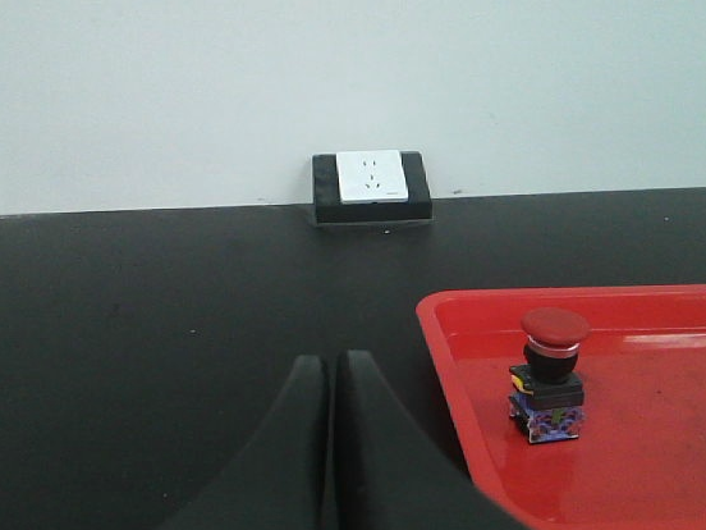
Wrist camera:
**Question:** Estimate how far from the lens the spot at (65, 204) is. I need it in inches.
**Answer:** 33.1

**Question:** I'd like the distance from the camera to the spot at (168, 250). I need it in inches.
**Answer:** 28.1

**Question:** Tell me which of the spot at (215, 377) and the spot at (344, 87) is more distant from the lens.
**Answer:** spot at (344, 87)

